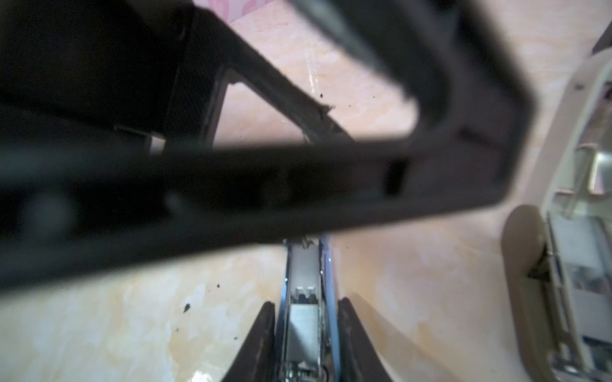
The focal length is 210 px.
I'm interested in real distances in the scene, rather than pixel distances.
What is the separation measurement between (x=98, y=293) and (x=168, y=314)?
56 mm

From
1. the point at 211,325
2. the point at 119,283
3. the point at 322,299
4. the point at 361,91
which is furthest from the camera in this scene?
the point at 361,91

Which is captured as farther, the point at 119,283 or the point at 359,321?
the point at 119,283

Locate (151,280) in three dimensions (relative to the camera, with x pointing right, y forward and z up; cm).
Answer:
(-9.2, 12.9, -5.0)

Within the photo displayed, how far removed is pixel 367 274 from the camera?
4.22 inches

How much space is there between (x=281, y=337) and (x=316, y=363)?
0.015 m

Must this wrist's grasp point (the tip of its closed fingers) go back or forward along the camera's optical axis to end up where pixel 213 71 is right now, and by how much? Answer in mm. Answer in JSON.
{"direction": "back", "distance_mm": 17}

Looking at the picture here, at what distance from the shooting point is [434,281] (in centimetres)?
10.0

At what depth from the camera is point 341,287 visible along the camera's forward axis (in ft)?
0.348

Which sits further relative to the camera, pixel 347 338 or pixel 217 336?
pixel 217 336

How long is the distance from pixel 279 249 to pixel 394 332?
68 mm

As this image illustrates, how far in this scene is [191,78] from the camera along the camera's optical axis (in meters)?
0.078

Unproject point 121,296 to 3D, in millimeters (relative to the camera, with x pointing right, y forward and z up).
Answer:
(-109, 127, -58)

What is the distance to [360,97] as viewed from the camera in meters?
0.199

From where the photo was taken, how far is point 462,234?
109 millimetres

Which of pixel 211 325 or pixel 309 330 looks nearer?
pixel 309 330

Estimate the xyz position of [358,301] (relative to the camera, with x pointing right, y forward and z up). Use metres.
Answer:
(0.026, 0.101, -0.049)

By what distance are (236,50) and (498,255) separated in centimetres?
14.0

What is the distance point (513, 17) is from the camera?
23.0 cm

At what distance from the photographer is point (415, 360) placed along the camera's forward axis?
85mm

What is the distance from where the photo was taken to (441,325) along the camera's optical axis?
0.294 feet

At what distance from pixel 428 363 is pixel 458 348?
1.3 centimetres

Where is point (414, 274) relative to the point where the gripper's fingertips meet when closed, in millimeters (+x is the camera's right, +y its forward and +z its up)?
(54, 9, 13)

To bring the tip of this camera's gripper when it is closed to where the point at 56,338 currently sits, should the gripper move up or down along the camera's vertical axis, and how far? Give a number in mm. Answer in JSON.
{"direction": "down", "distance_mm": 27}

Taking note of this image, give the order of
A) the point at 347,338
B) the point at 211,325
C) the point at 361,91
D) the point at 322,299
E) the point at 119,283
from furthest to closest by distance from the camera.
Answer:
1. the point at 361,91
2. the point at 119,283
3. the point at 211,325
4. the point at 322,299
5. the point at 347,338

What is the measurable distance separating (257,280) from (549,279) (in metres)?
0.124

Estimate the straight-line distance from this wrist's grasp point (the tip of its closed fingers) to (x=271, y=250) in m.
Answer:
0.040
